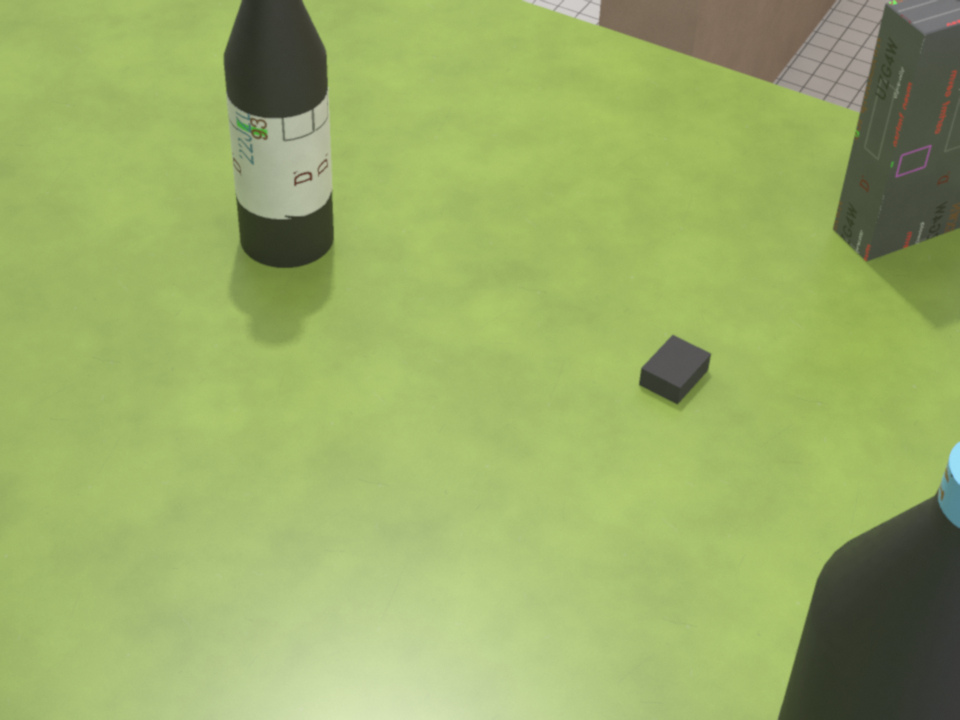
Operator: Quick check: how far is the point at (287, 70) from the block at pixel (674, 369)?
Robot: 11.1 inches
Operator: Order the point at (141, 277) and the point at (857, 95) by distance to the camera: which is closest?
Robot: the point at (141, 277)
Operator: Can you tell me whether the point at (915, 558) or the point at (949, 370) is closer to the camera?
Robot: the point at (915, 558)
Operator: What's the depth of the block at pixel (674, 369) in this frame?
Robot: 38.0 inches
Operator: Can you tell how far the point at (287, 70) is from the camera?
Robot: 37.0 inches
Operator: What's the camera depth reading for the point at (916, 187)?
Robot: 40.7 inches
